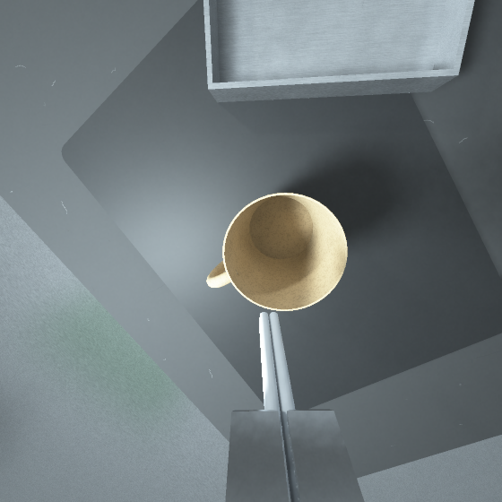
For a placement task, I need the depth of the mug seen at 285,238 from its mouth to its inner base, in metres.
0.101 meters
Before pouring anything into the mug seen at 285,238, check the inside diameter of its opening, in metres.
0.083 meters
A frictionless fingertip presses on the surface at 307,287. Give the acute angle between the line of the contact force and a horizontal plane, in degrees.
2°
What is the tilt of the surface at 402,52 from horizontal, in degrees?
0°
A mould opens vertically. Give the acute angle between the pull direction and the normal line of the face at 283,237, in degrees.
0°
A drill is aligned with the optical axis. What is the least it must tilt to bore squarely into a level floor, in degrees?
18°
